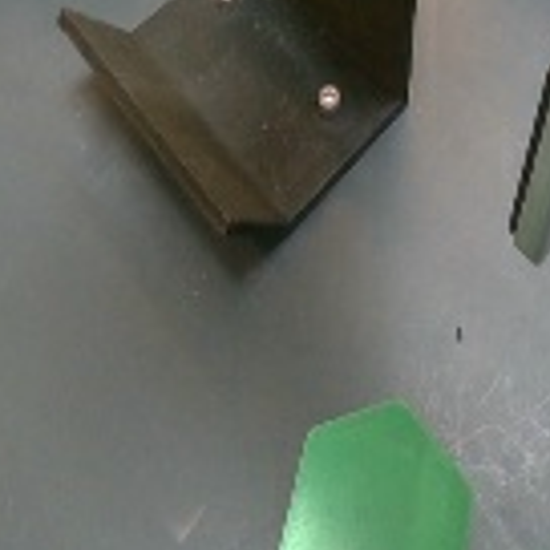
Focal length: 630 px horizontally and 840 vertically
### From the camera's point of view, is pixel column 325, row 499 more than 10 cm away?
Yes

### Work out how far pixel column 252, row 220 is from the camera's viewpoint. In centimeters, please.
Approximately 25 cm.

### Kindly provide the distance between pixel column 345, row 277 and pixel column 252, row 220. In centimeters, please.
Roughly 4 cm in a straight line.

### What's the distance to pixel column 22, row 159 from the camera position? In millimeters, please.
305 mm.

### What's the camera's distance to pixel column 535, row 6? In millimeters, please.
About 308 mm.

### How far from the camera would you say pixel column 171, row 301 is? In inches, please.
11 in.

